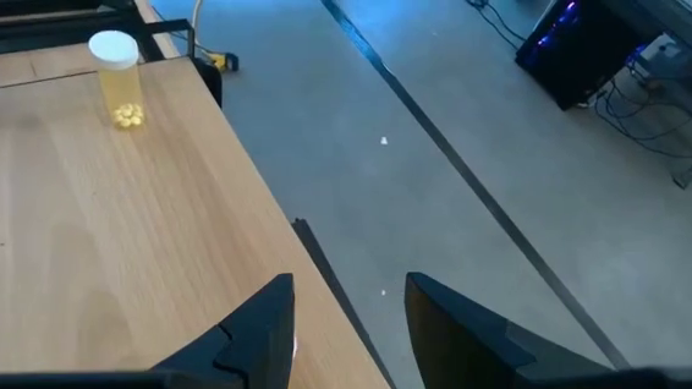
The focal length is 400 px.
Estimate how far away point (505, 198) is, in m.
1.781
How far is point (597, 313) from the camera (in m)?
1.589
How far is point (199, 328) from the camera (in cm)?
22.7
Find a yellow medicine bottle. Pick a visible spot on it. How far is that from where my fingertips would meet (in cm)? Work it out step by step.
Where the fingertips would meet: at (356, 287), depth ~ 10.9 cm
Yellow medicine bottle: at (113, 47), depth ~ 23.3 cm
Forward = object depth - fingertip depth = 23.3 - 10.9 = 12.4 cm
Right of the fingertips ~ -13.3 cm
Down from the fingertips ~ -12.2 cm
Straight-line distance = sqrt(forward**2 + right**2 + down**2) = sqrt(12.4**2 + (-13.3)**2 + (-12.2)**2) = 21.9 cm
